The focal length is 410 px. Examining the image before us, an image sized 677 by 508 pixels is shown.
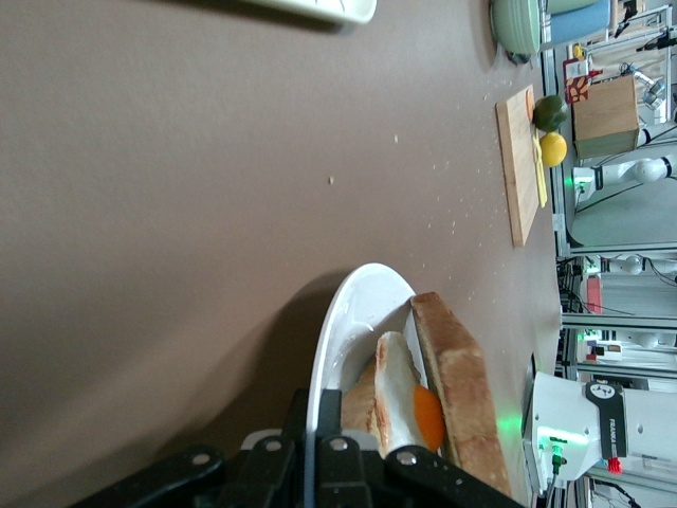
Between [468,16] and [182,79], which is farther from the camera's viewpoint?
[468,16]

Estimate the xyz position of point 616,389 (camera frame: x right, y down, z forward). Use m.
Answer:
(0.471, 0.226, 0.697)

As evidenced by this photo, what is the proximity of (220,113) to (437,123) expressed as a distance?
0.894 ft

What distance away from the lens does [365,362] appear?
213 mm

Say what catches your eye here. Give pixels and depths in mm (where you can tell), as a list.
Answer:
- fried egg [407, 403]: 195 mm
- plate [345, 318]

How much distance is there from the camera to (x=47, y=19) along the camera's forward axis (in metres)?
0.11

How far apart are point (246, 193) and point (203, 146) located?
27 millimetres

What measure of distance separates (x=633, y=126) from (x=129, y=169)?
3.10 meters

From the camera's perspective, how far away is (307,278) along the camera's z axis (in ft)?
0.69

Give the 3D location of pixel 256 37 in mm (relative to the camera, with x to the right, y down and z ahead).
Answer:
(-39, -100, 184)

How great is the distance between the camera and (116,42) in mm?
130

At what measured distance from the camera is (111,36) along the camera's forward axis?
0.13 m

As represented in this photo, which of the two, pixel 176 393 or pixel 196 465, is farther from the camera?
pixel 176 393

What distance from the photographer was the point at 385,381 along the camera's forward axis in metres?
0.19

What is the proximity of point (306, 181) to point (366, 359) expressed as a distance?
9.7 centimetres

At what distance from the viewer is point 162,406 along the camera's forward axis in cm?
13.8

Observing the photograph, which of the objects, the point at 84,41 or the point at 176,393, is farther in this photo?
the point at 176,393

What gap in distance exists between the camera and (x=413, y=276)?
324 millimetres
